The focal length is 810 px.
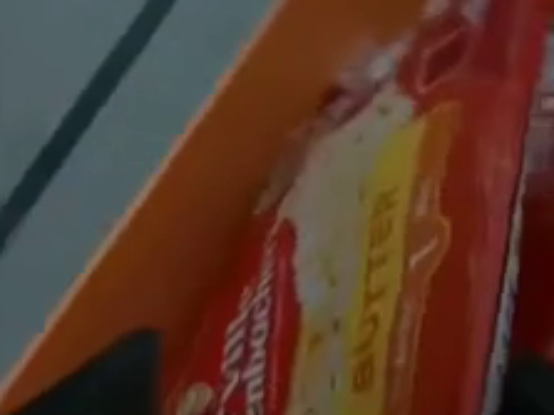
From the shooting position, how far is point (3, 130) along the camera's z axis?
65.85 inches

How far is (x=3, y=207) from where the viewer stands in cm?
155.5

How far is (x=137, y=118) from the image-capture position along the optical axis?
1567mm

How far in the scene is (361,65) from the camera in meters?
0.236

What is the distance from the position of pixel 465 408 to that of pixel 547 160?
0.093 meters

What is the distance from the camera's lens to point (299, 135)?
21.4 centimetres

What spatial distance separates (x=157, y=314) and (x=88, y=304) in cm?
2.0

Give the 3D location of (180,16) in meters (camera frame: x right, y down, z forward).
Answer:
(-0.204, -0.399, 1.691)

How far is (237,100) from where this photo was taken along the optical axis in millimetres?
204

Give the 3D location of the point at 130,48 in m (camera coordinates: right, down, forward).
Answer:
(-0.307, -0.331, 1.679)

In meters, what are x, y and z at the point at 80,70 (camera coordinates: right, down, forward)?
(-0.415, -0.288, 1.694)

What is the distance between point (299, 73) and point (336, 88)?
0.050ft

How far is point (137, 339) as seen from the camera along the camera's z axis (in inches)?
3.95

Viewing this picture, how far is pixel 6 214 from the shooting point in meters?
1.543

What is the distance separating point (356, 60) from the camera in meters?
0.235

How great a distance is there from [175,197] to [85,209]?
133.2cm
